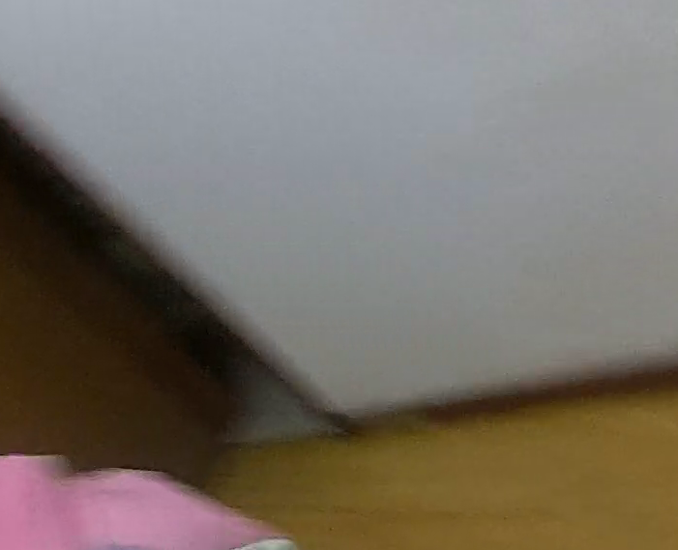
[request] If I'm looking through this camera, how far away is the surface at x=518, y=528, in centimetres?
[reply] Along the camera's viewing axis, the surface at x=518, y=528 is 121.9 centimetres out.
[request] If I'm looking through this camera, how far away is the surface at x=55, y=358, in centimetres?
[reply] Along the camera's viewing axis, the surface at x=55, y=358 is 201.3 centimetres out.
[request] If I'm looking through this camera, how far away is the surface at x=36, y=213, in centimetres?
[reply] Along the camera's viewing axis, the surface at x=36, y=213 is 216.8 centimetres out.
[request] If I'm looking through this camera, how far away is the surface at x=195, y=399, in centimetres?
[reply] Along the camera's viewing axis, the surface at x=195, y=399 is 222.6 centimetres out.
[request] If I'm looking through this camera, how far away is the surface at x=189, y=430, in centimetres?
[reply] Along the camera's viewing axis, the surface at x=189, y=430 is 218.7 centimetres out.
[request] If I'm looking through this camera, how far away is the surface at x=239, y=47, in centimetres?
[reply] Along the camera's viewing axis, the surface at x=239, y=47 is 110.9 centimetres out.
